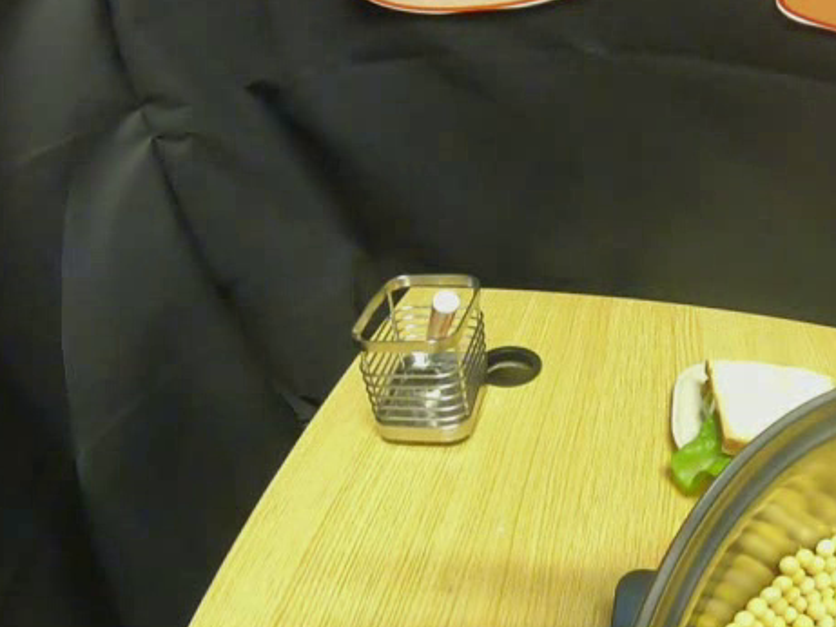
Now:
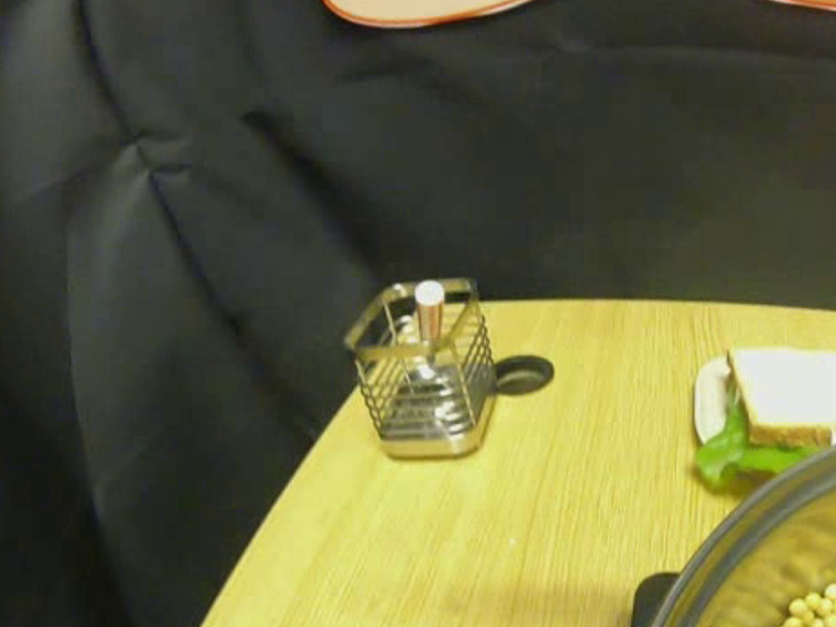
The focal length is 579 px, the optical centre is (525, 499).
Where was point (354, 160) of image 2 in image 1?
[360, 136]
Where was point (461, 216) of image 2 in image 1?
[460, 202]
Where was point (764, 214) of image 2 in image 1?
[767, 212]
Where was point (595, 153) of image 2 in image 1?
[604, 141]
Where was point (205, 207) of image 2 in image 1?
[206, 177]
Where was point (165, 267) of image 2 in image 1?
[161, 235]
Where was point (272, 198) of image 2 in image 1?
[275, 170]
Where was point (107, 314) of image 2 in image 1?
[100, 281]
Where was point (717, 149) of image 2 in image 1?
[726, 145]
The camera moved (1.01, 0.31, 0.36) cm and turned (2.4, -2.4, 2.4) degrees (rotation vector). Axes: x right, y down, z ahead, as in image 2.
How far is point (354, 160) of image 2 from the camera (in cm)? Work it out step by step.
Same point in image 1: (360, 136)
Lens distortion: too large to triangulate
Estimated depth: about 42.0 cm
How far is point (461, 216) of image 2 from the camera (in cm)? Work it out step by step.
Same point in image 1: (460, 202)
Lens distortion: too large to triangulate
Estimated depth: about 46.2 cm
